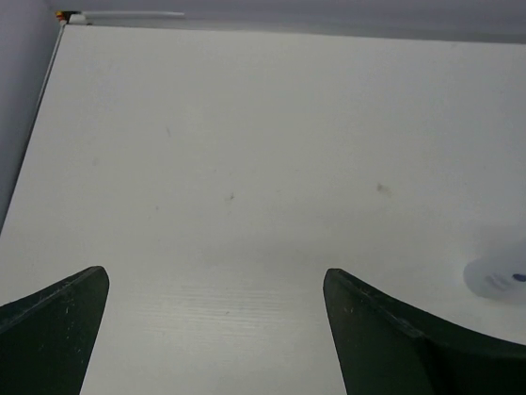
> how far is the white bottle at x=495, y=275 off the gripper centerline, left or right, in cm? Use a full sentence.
The side offset from the fingertips to the white bottle at x=495, y=275 works out to 31.5 cm right.
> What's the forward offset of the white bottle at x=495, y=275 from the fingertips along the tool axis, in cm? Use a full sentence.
The gripper's remaining advance to be level with the white bottle at x=495, y=275 is 15.1 cm.
